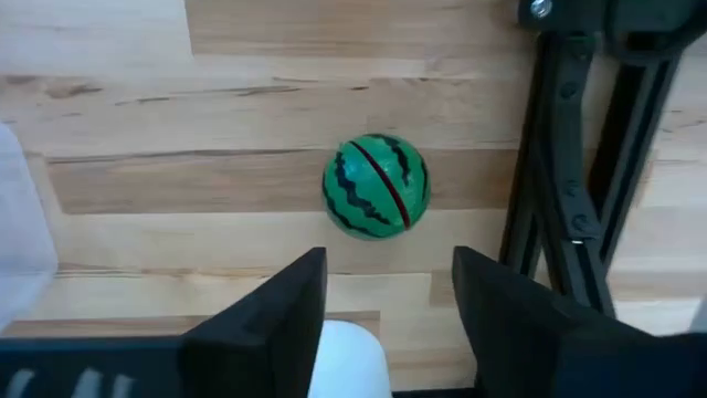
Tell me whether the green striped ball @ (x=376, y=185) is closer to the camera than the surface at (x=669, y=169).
yep

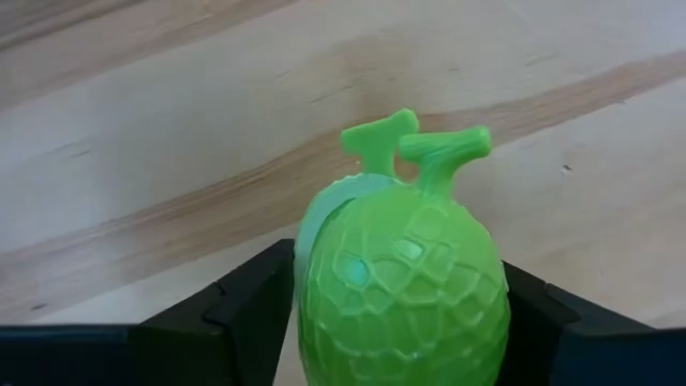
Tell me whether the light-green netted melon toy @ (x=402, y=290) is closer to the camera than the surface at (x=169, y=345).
nope

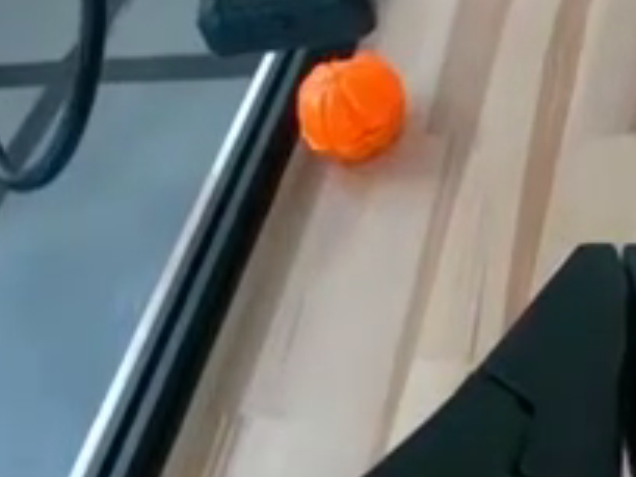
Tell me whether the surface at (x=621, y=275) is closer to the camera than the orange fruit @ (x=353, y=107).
yep

